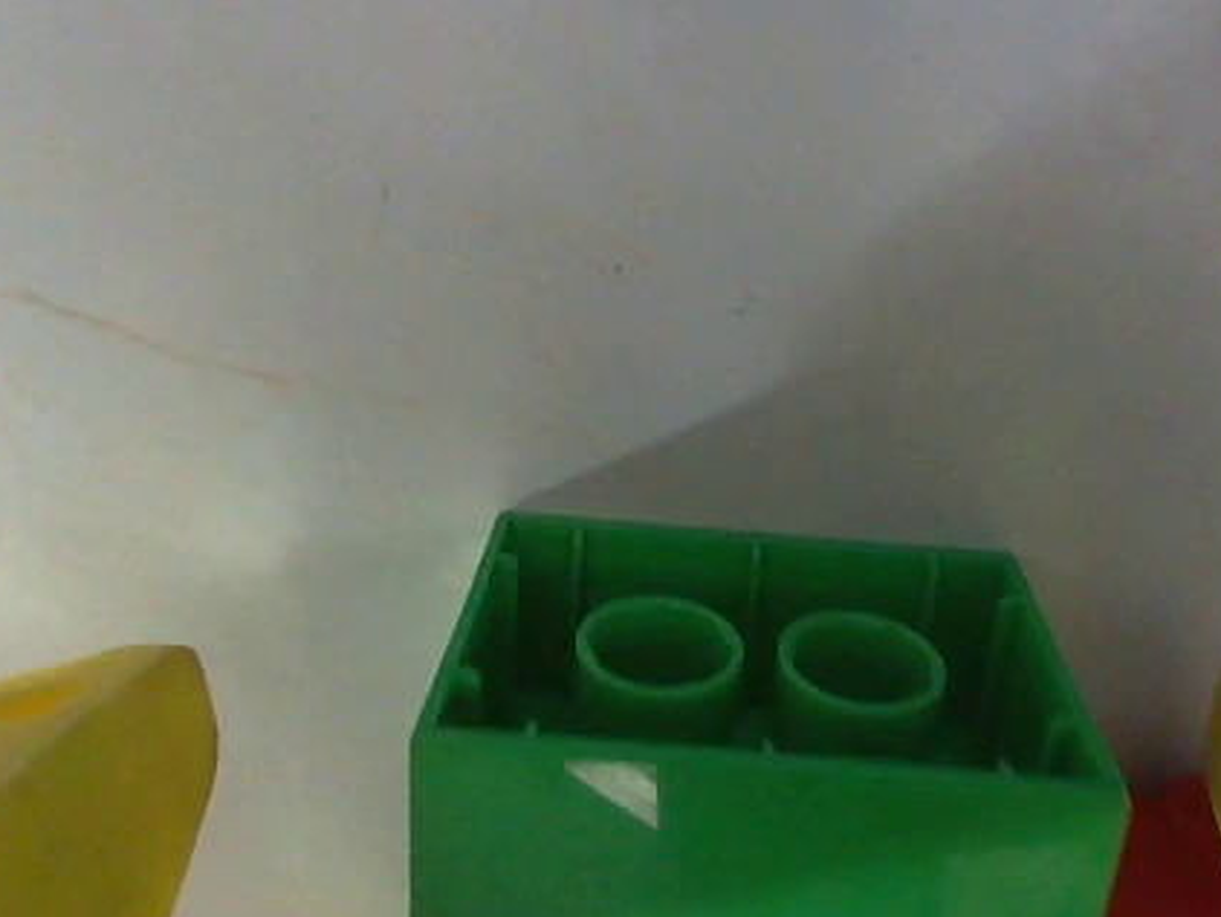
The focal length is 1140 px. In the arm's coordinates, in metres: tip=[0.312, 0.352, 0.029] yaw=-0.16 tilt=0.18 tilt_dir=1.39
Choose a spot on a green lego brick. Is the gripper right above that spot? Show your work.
Green lego brick: pixel (719, 759)
Going straight down, the gripper lands at: (713, 704)
Offset right in the picture ≈ 0.001 m
Offset up in the picture ≈ 0.008 m (measured parallel to the ground, though from here the point appears below the landing spot)
Picture right, in the arm's axes = (cos(yaw), sin(yaw)) = (cos(-0.16), sin(-0.16)) = (0.987, -0.159)
Picture up, in the arm's axes = (-sin(yaw), cos(yaw)) = (0.159, 0.987)
Move = offset right × picture right + offset up × picture up = 0.001 × (0.987, -0.159) + 0.008 × (0.159, 0.987) = (0.002, 0.008) m
New position = tip + move = (0.312, 0.352) + (0.002, 0.008) = (0.314, 0.360) m
Length of the move = √(0.002² + 0.008²) = 0.008 m
Lined up (within 0.02 m)? 0.008 < 0.02, so yes
